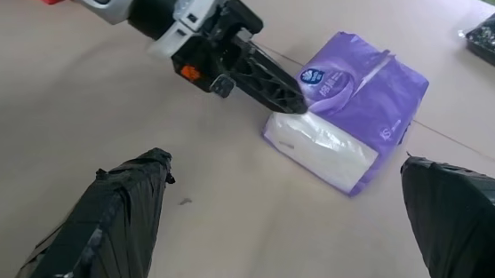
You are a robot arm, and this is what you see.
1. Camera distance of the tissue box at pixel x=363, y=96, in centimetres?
25.1
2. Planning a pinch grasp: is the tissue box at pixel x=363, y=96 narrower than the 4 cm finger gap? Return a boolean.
False
